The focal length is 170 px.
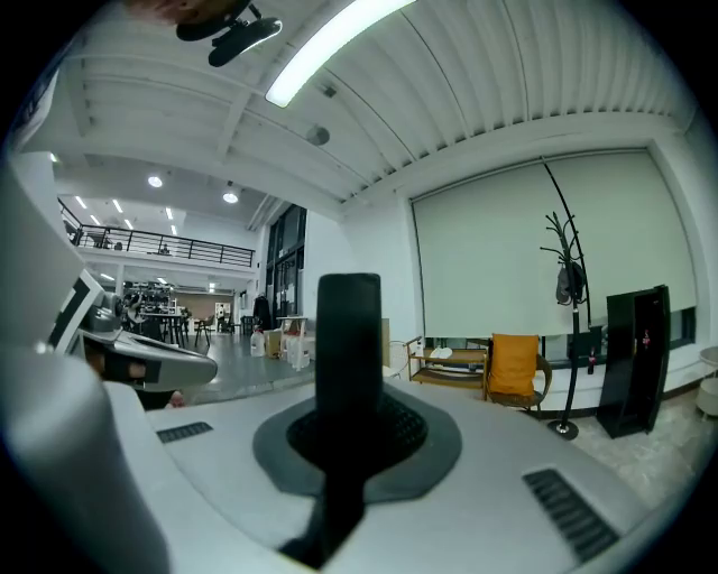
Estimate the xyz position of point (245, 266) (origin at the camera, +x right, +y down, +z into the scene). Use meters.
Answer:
(-4.866, -0.981, 6.221)

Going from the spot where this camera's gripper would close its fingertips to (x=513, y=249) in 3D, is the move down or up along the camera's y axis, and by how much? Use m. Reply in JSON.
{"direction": "up", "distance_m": 0.466}

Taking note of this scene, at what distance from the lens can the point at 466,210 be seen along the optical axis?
1.715 metres

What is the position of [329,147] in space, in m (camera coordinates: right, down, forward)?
(-0.376, -1.661, 1.609)

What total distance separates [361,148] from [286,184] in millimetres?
1095

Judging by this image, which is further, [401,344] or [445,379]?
[401,344]

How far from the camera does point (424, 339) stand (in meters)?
1.929

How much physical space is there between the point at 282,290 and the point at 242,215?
4009 mm

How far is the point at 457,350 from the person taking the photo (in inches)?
58.04

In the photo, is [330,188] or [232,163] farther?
[330,188]

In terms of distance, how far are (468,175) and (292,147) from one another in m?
2.143

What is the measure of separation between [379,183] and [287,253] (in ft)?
12.144

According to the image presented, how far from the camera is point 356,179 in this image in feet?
7.298

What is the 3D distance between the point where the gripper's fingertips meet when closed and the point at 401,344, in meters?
1.978

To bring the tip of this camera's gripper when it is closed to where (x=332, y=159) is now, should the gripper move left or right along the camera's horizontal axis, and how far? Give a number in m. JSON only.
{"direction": "left", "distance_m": 0.356}

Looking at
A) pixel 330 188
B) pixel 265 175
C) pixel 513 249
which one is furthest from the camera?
pixel 330 188

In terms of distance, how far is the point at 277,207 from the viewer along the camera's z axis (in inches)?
210.92

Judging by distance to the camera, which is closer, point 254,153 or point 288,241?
point 254,153

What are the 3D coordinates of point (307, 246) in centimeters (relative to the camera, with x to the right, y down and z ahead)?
(-119.2, -97.2, 359.9)

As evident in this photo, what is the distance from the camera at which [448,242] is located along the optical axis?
184.7 centimetres

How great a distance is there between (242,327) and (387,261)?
6189 millimetres

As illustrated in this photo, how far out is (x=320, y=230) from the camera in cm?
334.4

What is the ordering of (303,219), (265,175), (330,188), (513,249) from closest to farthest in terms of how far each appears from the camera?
(513,249)
(265,175)
(330,188)
(303,219)

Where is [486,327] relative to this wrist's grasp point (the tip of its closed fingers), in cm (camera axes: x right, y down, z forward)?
(129.1, 34.1, 138.1)

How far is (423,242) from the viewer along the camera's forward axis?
2061 millimetres

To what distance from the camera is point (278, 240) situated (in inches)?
227.85

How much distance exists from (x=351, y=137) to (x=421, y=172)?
3.054 feet
